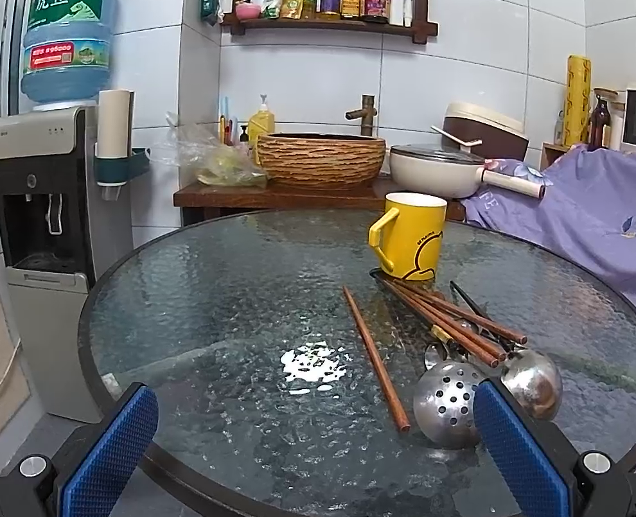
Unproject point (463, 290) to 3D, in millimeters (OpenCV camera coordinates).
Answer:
(191, 42, 494)

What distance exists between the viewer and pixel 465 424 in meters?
0.24

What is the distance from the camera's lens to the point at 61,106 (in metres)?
0.78

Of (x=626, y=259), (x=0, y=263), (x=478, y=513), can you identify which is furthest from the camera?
(x=0, y=263)

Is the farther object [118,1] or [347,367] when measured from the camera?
[118,1]

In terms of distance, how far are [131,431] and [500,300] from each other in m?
0.47

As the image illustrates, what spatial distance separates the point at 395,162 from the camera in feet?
3.50

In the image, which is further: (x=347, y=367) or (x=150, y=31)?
(x=150, y=31)

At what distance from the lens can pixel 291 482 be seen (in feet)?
0.70

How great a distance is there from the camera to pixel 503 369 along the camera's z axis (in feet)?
0.91

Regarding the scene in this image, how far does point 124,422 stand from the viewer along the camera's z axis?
0.289ft

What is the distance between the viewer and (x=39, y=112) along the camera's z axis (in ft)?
2.41

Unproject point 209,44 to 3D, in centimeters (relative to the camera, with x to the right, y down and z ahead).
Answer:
(-36.6, -72.9, 116.5)

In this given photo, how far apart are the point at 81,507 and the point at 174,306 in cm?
38.0

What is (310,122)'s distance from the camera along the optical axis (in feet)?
4.54

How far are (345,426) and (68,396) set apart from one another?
1.14 metres

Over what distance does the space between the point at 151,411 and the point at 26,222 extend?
1.06 m

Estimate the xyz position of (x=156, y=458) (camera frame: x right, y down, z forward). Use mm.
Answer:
(-105, 129, 216)

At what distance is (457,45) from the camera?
1.26 metres

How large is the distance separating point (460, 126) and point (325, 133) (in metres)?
0.49

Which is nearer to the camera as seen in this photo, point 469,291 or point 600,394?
point 600,394

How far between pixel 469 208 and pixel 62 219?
3.493 feet

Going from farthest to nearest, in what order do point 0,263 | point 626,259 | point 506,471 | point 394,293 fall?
point 0,263, point 626,259, point 394,293, point 506,471
